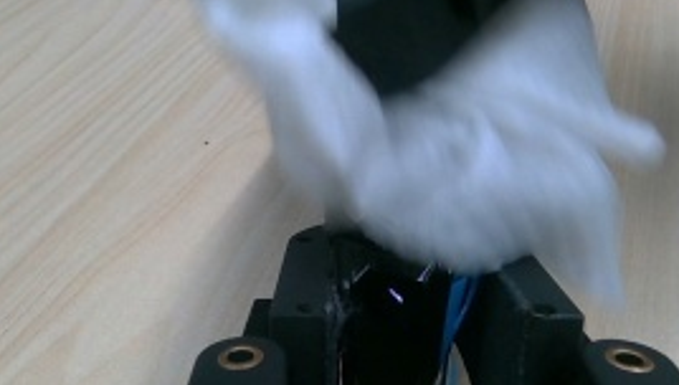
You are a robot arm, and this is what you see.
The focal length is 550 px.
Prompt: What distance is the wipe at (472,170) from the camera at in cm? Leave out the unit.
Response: 8.5

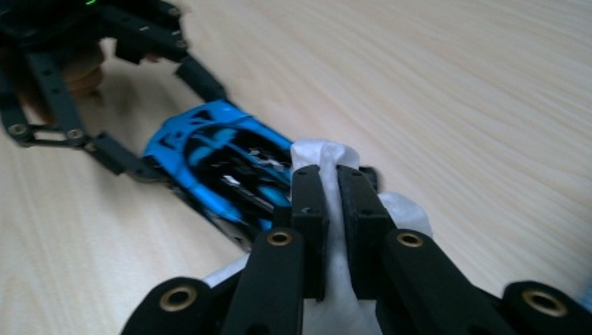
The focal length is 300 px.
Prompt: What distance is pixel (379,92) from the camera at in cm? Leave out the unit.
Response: 23.7

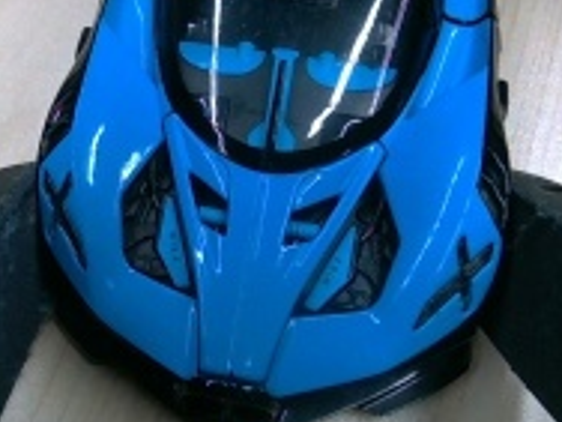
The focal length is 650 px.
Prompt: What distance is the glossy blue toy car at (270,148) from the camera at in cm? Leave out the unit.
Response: 8.3

